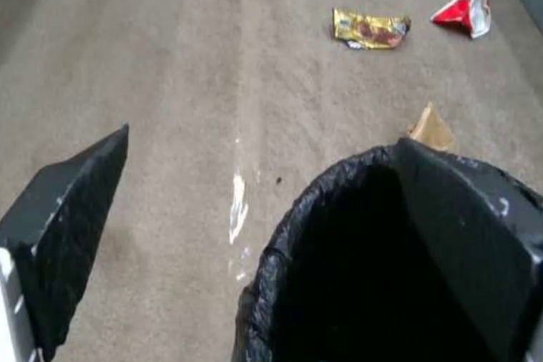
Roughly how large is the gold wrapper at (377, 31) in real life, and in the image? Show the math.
True span ≈ 16.5 cm
Edge pixels: (334, 27), (405, 35)
Apparent span = √((405 − 334)² + (35 − 27)²) = 71 px
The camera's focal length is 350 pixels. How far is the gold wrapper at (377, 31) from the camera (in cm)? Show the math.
Distance = focal length × true span / apparent span = 350 × 16.5 / 71 = 81.3 cm
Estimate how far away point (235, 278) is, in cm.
48.2
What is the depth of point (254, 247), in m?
0.509
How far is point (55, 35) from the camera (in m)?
0.693
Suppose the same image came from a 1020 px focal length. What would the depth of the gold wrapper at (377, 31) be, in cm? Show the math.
Distance = focal length × true span / apparent span = 1020 × 16.5 / 71 = 237.0 cm
